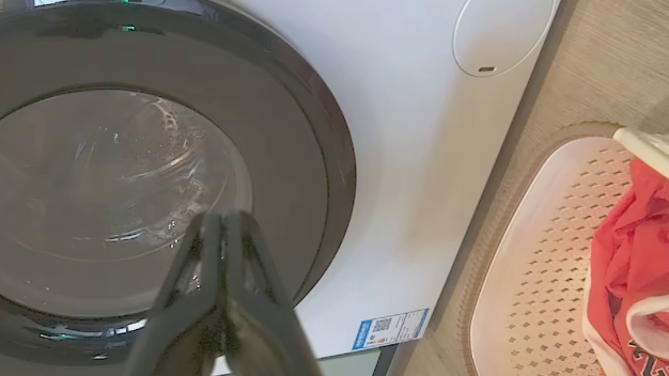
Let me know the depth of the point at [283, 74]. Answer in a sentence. The point at [283, 74] sits about 427 mm away.
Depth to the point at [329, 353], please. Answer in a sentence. It's roughly 733 mm from the lens.
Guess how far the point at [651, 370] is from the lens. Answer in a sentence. The point at [651, 370] sits about 481 mm away.
